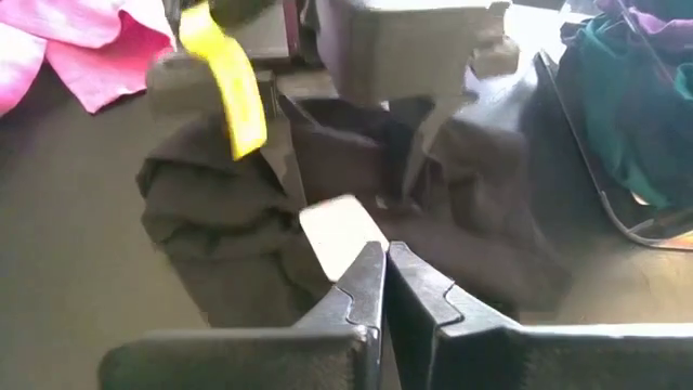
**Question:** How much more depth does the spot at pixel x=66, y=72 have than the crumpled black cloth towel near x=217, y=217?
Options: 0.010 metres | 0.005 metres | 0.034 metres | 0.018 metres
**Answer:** 0.034 metres

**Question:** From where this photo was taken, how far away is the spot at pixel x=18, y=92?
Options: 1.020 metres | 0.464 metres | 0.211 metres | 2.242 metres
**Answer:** 0.211 metres

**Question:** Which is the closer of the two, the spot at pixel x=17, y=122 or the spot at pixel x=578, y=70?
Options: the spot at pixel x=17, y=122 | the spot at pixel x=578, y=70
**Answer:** the spot at pixel x=17, y=122

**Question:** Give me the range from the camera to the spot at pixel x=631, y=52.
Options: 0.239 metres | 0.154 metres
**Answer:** 0.239 metres

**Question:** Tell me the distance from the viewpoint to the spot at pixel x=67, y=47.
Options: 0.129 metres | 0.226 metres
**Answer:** 0.226 metres

